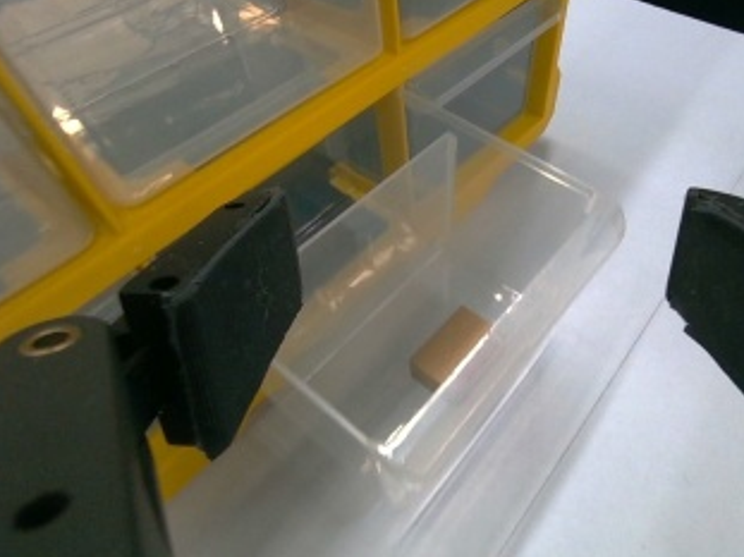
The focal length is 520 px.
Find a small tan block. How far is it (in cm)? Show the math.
Position in the image: (453, 347)
Edges: (419, 379), (476, 314)
Span in the image = √((476 - 419)² + (379 - 314)²) = 86 px
Actual span ≈ 4.2 cm
Depth = focal length × actual span / span in the image = 520 × 4.2 / 86 = 25.4 cm
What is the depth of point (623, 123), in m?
0.372
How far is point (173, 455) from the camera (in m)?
0.204
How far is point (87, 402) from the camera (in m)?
0.057
